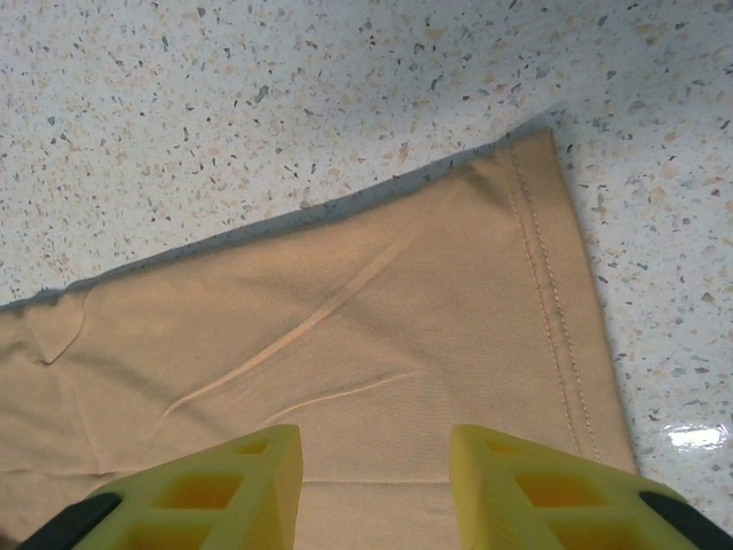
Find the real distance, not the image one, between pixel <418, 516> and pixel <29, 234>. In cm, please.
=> Just about 23 cm.
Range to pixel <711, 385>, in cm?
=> It's 14 cm away.
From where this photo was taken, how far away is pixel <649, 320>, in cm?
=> Its depth is about 15 cm.
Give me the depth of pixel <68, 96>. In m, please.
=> 0.19 m, roughly.
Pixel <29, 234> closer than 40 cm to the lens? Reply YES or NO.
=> YES
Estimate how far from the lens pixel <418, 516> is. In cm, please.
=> Somewhere near 19 cm.
